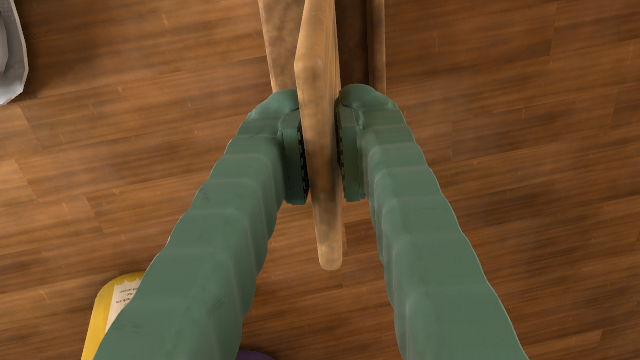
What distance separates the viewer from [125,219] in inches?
17.31

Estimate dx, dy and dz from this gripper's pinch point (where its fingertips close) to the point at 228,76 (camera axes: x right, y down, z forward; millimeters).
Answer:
(-69, -56, 149)

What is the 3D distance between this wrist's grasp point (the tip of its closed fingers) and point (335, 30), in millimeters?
90

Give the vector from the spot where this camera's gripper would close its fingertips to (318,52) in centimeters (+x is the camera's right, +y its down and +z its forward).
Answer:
(-0.3, -2.3, -5.9)

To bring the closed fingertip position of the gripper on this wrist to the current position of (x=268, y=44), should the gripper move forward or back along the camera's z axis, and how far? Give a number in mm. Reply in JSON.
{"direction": "forward", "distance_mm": 82}

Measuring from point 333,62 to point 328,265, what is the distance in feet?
0.311

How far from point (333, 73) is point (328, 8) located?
29 mm

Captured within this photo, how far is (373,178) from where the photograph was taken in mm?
165

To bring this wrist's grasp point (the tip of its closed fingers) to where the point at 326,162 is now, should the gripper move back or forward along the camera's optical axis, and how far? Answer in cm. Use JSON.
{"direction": "back", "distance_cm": 3.9}

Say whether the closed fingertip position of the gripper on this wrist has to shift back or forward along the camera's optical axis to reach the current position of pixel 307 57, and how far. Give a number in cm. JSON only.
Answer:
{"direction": "back", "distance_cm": 6.2}

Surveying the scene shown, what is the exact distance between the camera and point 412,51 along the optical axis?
0.394 m

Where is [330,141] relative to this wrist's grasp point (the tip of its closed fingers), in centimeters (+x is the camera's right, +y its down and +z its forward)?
(0.2, 0.6, -4.1)

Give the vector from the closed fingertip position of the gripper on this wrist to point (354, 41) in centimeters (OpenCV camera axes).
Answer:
(1.9, -6.5, 8.9)

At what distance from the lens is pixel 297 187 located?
205mm

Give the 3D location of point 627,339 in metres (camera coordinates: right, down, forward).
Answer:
(0.397, 0.206, 0.677)

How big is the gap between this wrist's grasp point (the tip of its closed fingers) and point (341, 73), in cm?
11.2

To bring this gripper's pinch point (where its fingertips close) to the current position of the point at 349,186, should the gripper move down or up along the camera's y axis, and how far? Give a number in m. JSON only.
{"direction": "down", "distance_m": 0.022}

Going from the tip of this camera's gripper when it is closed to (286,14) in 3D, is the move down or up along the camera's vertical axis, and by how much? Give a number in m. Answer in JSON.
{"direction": "up", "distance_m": 0.077}

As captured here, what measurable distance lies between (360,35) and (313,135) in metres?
0.155

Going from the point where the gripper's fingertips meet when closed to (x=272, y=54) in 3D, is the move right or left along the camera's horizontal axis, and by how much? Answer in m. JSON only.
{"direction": "left", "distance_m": 0.031}
